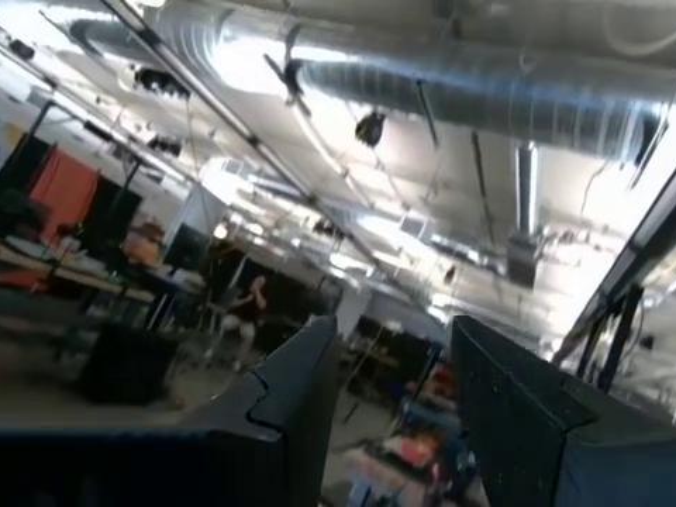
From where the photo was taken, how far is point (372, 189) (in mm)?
4783

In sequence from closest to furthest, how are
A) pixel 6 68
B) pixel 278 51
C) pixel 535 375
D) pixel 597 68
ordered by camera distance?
1. pixel 535 375
2. pixel 597 68
3. pixel 278 51
4. pixel 6 68

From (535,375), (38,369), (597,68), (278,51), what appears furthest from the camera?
(38,369)

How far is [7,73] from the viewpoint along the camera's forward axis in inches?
165.81

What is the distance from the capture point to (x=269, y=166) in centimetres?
508.2

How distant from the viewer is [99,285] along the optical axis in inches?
144.66

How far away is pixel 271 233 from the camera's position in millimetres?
5360

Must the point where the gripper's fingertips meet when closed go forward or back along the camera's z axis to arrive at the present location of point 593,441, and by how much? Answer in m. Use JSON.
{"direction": "back", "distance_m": 0.056}

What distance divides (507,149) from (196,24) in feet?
7.364

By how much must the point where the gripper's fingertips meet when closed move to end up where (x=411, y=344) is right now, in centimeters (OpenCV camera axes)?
(80.8, 98.7, 490.0)

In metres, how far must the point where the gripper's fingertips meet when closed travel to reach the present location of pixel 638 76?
2.471

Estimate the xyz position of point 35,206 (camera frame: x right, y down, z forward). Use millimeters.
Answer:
(-2402, -374, 3721)

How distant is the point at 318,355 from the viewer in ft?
0.269

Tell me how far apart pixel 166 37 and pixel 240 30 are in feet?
2.228

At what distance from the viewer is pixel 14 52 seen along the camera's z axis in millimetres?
4225

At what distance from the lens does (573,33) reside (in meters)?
2.137

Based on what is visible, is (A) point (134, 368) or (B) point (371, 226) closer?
(A) point (134, 368)

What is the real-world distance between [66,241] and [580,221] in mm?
4113

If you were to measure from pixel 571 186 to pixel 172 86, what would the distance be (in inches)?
131.79

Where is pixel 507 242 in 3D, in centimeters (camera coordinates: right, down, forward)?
(171.3, -10.5, 451.5)

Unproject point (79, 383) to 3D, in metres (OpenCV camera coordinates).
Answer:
(-2.079, 1.053, 3.742)

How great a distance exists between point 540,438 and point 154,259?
491.6cm

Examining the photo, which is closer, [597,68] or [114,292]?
[597,68]

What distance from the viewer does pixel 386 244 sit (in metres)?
5.349

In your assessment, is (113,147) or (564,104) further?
(113,147)

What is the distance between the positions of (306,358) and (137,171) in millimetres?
5272

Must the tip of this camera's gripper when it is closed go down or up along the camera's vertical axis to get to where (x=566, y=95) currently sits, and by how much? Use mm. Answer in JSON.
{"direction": "up", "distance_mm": 777}
